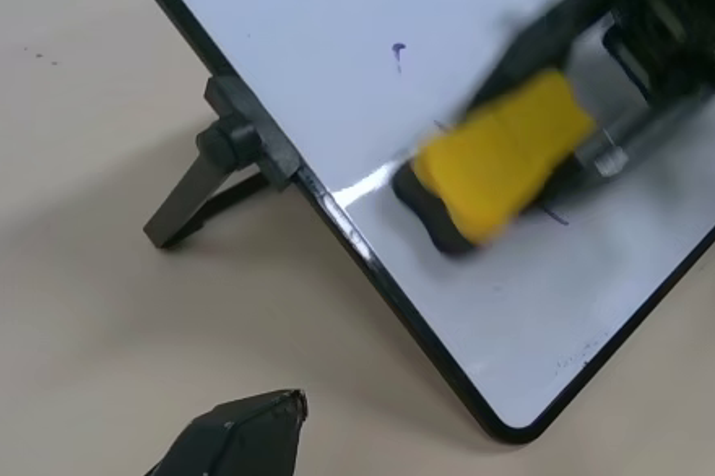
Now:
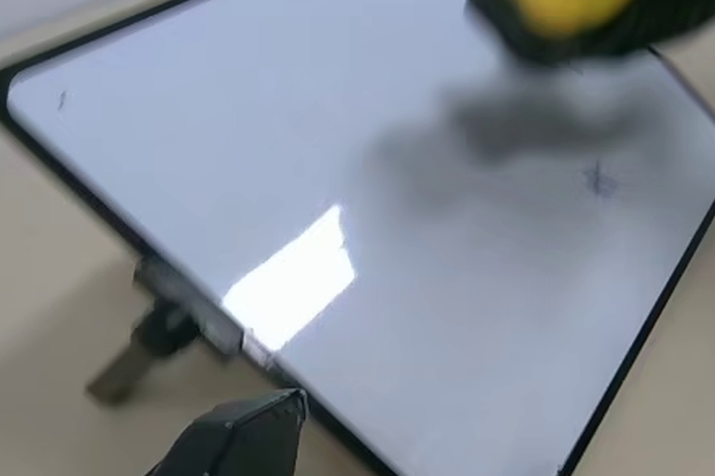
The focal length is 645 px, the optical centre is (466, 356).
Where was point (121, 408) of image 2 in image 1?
[176, 255]
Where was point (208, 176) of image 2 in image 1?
[290, 12]
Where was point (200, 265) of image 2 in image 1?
[271, 92]
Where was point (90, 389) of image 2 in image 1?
[146, 229]
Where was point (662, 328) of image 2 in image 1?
[712, 257]
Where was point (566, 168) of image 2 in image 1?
hidden
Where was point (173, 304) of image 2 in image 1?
[242, 117]
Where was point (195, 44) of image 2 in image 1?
out of view
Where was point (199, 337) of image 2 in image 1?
[261, 155]
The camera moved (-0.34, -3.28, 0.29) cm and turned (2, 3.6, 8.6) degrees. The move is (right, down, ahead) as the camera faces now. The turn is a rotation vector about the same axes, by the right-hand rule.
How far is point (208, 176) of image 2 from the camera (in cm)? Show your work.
In image 1: (290, 12)
Lens distortion: small
Corrected for the turn = (290, 12) rotated by (-2, -3.6, -8.6) degrees = (201, 66)
Parallax in y = 66 − 176 = -110 px
Pixels from centre = 66 − 356 = -290 px
Depth = (focal length × move down − pixels from centre × move ahead) ÷ parallax = (645 × (-3.28) − (-290) × 0.29) ÷ (-110) = (-2115.6 − (-84.1)) ÷ (-110) = -2031.5 ÷ (-110) = 18.5 cm
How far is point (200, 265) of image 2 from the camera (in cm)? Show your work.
In image 1: (271, 92)
Lens distortion: small
Corrected for the turn = (271, 92) rotated by (-2, -3.6, -8.6) degrees = (192, 147)
Parallax in y = 147 − 265 = -118 px
Pixels from centre = 147 − 356 = -209 px
Depth = (focal length × move down − pixels from centre × move ahead) ÷ parallax = (645 × (-3.28) − (-209) × 0.29) ÷ (-118) = (-2115.6 − (-60.61)) ÷ (-118) = -2054.99 ÷ (-118) = 17.4 cm
